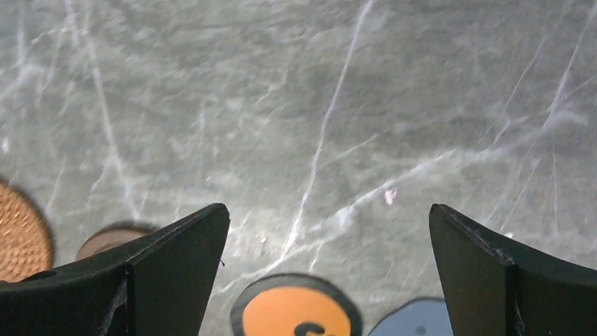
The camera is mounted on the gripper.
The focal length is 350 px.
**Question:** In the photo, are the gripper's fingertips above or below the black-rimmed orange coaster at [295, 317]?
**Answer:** above

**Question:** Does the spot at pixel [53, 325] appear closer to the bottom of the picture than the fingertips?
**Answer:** yes

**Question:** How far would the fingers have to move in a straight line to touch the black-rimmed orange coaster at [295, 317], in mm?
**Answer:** approximately 128mm

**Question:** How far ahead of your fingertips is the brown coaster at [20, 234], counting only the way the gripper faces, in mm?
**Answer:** approximately 38mm

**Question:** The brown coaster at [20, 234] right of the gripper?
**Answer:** no

